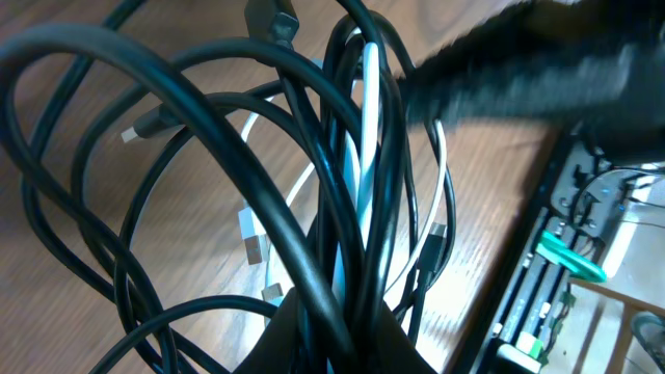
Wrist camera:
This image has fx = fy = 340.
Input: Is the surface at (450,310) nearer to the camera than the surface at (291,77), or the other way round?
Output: The surface at (291,77) is the nearer one.
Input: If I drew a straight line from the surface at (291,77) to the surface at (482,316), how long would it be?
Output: Around 29.9 centimetres.
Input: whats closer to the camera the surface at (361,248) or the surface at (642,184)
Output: The surface at (361,248).
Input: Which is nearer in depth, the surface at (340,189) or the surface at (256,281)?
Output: Pretty sure it's the surface at (340,189).
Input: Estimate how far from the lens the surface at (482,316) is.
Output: The surface at (482,316) sits about 30.2 centimetres away.
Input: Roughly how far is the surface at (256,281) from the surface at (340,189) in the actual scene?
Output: The distance is about 20.1 centimetres.
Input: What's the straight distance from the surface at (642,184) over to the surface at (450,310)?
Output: Best guess: 25.8 centimetres.
